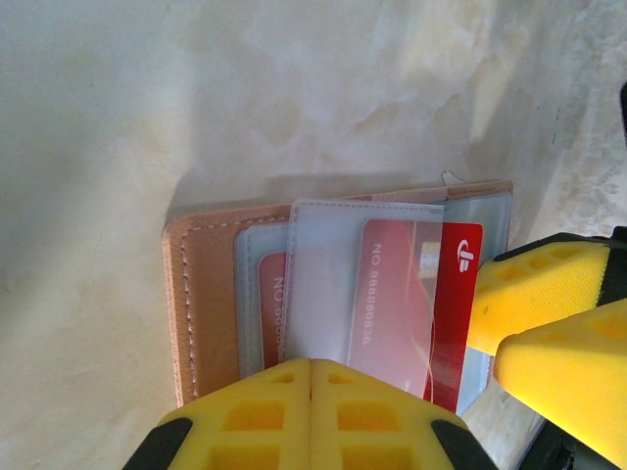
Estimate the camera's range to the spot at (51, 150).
6.1 cm.

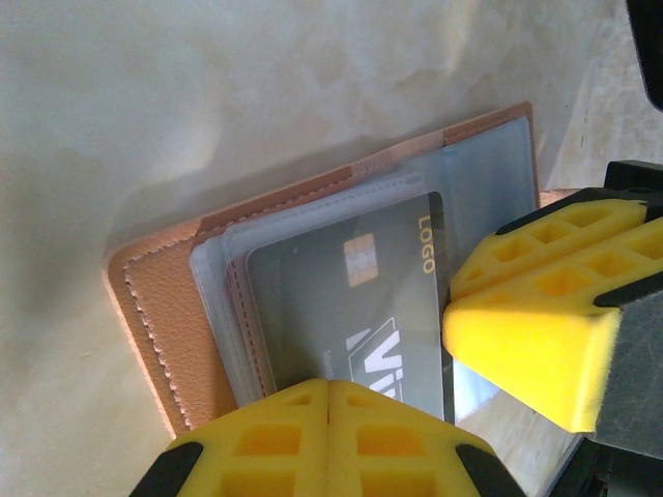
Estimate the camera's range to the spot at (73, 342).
6.9 cm.

